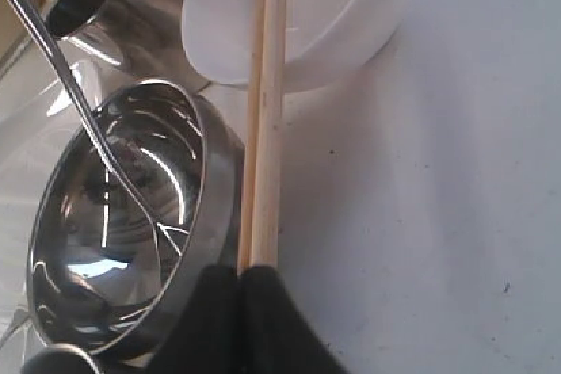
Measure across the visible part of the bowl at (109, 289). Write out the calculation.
Physical span: about 12.8 cm
Edge pixels: (106, 354), (173, 85)
Span in the image = sqrt((173 - 106)^2 + (354 - 85)^2) = 277 px
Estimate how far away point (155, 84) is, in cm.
33.3
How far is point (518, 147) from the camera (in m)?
0.252
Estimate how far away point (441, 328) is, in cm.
24.4
